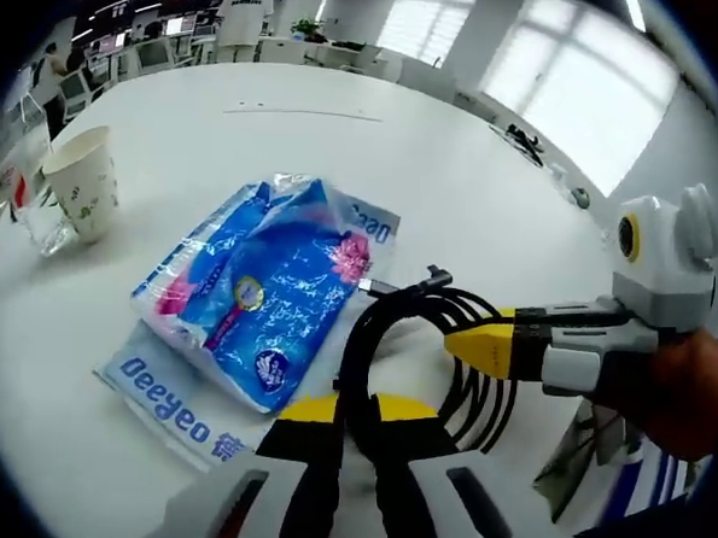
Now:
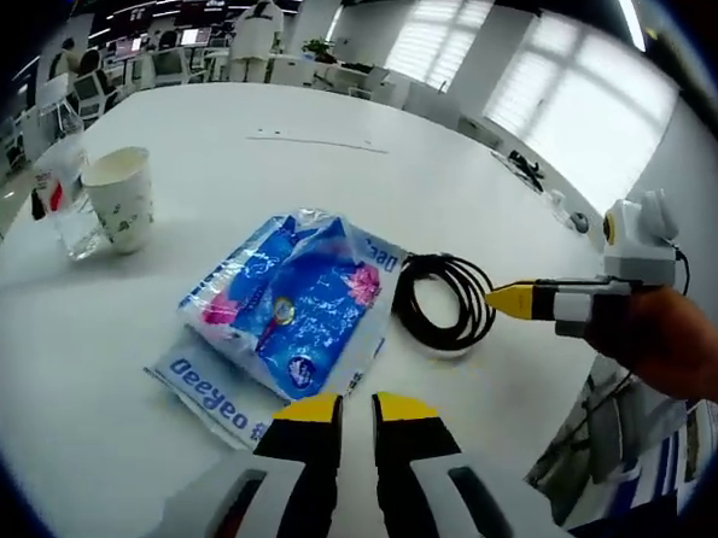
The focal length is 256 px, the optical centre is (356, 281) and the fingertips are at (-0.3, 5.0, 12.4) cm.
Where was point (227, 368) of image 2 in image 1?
[185, 369]
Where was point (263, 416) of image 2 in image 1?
[229, 426]
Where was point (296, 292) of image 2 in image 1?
[265, 270]
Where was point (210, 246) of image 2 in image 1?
[176, 225]
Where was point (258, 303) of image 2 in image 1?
[214, 286]
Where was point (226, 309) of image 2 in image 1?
[183, 295]
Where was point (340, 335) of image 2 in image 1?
[321, 322]
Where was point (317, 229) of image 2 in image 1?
[293, 195]
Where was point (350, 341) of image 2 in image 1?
[333, 329]
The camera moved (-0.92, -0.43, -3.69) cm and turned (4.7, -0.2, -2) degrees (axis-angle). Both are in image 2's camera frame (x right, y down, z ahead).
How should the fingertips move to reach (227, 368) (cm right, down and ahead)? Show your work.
Match in image 1: (185, 369)
Lens distortion: too large to triangulate
Estimated depth ≈ 14.0 cm
Right of the camera ≈ -8.2 cm
Down from the camera ≈ 5.5 cm
Offset = (right, down, depth) - fingertips = (-8.2, 5.5, 14.0) - (-0.3, 5.0, 12.4) = (-7.9, 0.5, 1.6) cm
Between the fingers? no
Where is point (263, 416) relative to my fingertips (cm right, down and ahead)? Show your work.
Match in image 1: (229, 426)
Lens distortion: too large to triangulate
Estimated depth ≈ 13.1 cm
Right of the camera ≈ -5.6 cm
Down from the camera ≈ 8.1 cm
Offset = (right, down, depth) - fingertips = (-5.6, 8.1, 13.1) - (-0.3, 5.0, 12.4) = (-5.3, 3.1, 0.7) cm
Between the fingers? no
